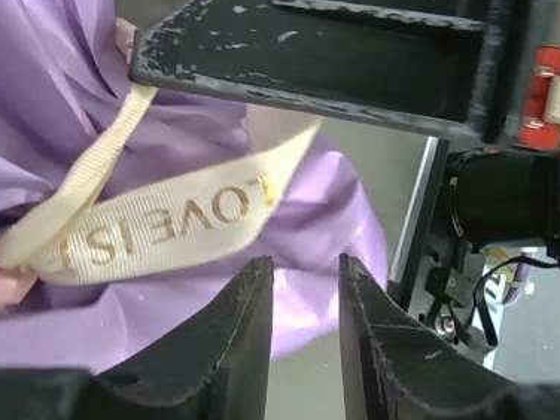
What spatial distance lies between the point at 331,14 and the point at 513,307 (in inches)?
14.70

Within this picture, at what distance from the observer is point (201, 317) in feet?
0.338

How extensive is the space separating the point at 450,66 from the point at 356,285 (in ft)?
0.180

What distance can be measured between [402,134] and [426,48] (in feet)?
0.773

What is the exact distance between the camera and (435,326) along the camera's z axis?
359mm

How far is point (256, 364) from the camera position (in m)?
0.099

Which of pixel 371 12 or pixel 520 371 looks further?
pixel 520 371

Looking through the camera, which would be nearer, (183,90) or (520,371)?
(183,90)

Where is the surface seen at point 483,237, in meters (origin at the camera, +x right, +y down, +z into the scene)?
(0.128, 0.017, 0.361)

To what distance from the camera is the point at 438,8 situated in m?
0.131

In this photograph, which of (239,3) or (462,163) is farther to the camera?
(462,163)

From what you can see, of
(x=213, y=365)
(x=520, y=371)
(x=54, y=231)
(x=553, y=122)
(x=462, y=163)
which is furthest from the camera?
(x=520, y=371)

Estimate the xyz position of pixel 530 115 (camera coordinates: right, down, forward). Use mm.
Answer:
(50, -19, 113)

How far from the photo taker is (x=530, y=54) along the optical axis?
11.1cm

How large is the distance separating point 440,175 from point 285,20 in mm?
262

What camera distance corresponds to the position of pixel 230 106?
205mm

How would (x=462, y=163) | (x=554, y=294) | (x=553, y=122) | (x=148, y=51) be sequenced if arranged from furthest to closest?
(x=554, y=294) → (x=462, y=163) → (x=148, y=51) → (x=553, y=122)

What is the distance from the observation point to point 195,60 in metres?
0.133

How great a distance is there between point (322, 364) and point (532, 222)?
0.474 feet

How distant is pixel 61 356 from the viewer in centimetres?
17.3

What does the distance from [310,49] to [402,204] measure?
240 mm

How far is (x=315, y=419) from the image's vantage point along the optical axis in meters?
0.303

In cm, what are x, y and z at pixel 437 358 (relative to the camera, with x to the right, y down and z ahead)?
(2.3, 2.1, 8.3)
